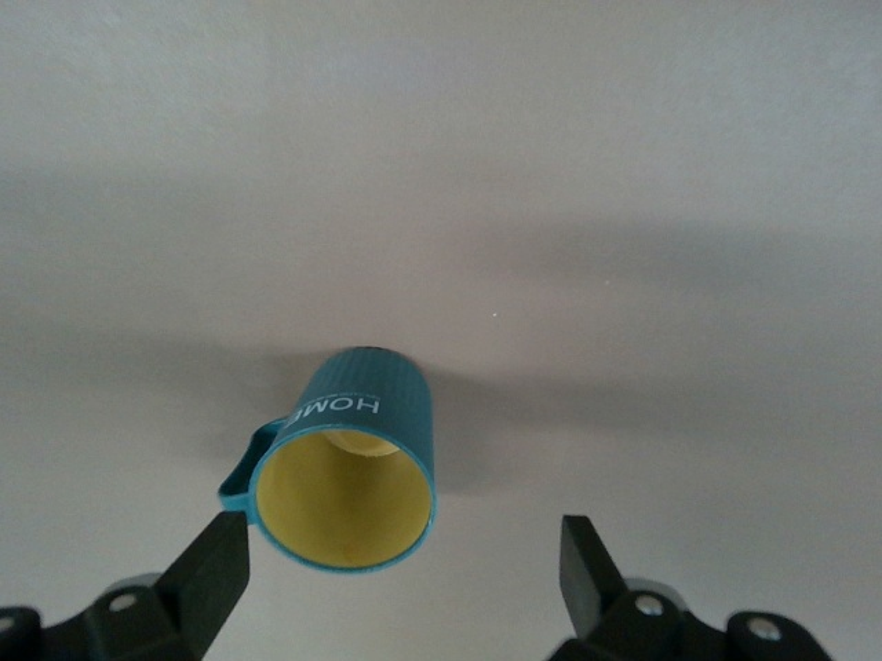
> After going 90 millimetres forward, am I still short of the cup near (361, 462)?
Yes
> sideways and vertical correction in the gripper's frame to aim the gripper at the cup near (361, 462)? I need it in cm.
3.9 to the left, 4.0 down
